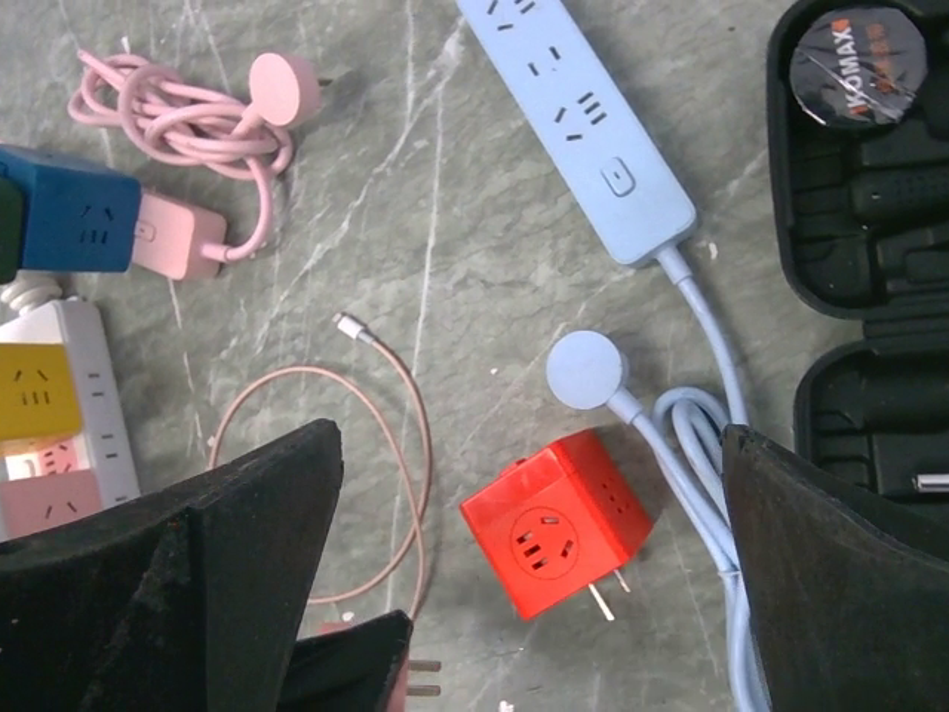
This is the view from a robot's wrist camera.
- From which side should air be blown at the socket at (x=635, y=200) to move it toward the photo's middle, left or right?
- right
- To get the socket out of the picture by the shortest sideways route, do I slide it right or left?
- right
